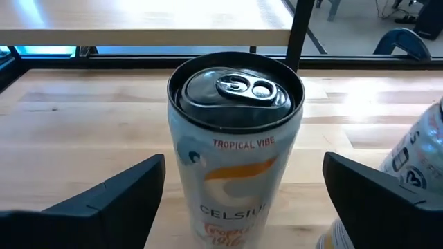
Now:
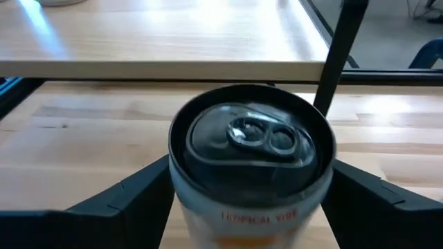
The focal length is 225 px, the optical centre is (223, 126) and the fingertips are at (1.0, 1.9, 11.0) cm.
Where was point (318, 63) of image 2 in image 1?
[286, 31]
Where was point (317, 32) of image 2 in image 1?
[286, 10]
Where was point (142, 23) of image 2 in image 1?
[125, 0]
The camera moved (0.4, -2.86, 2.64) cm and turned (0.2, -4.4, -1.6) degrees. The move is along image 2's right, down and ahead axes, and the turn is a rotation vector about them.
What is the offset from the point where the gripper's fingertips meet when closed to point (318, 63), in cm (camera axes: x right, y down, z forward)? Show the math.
Same point in image 1: (286, 31)
Lens distortion: small
Corrected for the turn = (286, 31) rotated by (-0.2, 4.4, 1.6) degrees = (308, 32)
Parallax in y = 32 - 63 = -31 px
Pixels from centre = 32 - 126 = -94 px
Depth = (focal length × move down - pixels from centre × move ahead) / parallax = (225 × (-2.86) - (-94) × 2.64) / (-31) = (-643.5 - (-248.16)) / (-31) = -395.34 / (-31) = 12.8 cm
Right of the camera = (x - centre x) × depth / focal length = (318 - 223) × 12.8 / 225 = 5.4 cm
Down from the camera = (y - centre y) × depth / focal length = (63 - 126) × 12.8 / 225 = -3.6 cm
Offset = (right, down, depth) - fingertips = (5.4, -3.6, 12.8) - (1.0, 1.9, 11.0) = (4.4, -5.5, 1.8) cm
Between the fingers? no
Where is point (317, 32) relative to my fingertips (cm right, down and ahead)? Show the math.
Same point in image 1: (286, 10)
Lens distortion: small
Corrected for the turn = (286, 10) rotated by (-0.2, 4.4, 1.6) degrees = (308, 10)
Parallax in y = 10 - 32 = -22 px
Pixels from centre = 10 - 126 = -116 px
Depth = (focal length × move down - pixels from centre × move ahead) / parallax = (225 × (-2.86) - (-116) × 2.64) / (-22) = (-643.5 - (-306.24)) / (-22) = -337.26 / (-22) = 15.3 cm
Right of the camera = (x - centre x) × depth / focal length = (317 - 223) × 15.3 / 225 = 6.4 cm
Down from the camera = (y - centre y) × depth / focal length = (32 - 126) × 15.3 / 225 = -6.4 cm
Offset = (right, down, depth) - fingertips = (6.4, -6.4, 15.3) - (1.0, 1.9, 11.0) = (5.4, -8.3, 4.3) cm
Between the fingers? no
